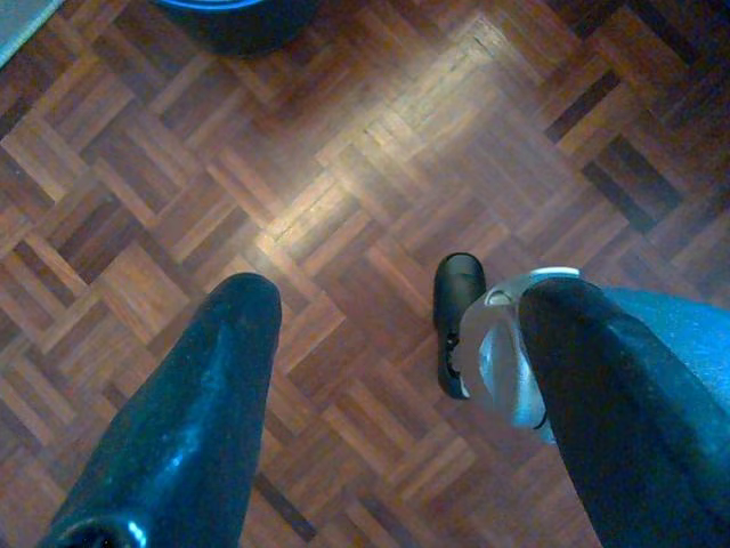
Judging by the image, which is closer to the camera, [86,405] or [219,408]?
[219,408]

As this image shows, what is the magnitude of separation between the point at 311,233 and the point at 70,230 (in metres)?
0.36

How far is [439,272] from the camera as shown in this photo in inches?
24.83

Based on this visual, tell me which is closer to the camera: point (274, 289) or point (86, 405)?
point (274, 289)

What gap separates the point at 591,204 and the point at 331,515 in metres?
0.57

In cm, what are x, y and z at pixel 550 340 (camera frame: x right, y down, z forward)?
(3.7, 1.4, 9.2)

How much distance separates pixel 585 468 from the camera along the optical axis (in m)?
0.08

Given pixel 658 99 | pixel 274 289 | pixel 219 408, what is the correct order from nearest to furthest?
pixel 219 408, pixel 274 289, pixel 658 99

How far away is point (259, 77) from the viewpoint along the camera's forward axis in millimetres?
651

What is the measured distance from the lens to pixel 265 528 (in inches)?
26.02

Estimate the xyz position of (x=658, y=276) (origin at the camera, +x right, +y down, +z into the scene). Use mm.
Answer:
(403, 4, 622)

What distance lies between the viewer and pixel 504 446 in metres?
0.64

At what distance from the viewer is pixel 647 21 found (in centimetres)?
61.4

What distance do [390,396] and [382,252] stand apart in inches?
7.98

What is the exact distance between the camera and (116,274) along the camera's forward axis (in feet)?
2.19

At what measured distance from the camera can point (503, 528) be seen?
0.64 m

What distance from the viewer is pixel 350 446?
2.139 feet

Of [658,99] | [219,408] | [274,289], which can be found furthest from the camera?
[658,99]

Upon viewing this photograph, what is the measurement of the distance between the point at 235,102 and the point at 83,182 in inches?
9.94

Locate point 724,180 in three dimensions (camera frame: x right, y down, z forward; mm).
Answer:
(487, -125, 613)

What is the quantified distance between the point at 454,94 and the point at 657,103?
27.5cm

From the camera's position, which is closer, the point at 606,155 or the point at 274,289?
the point at 274,289

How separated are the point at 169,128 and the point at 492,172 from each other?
18.26 inches
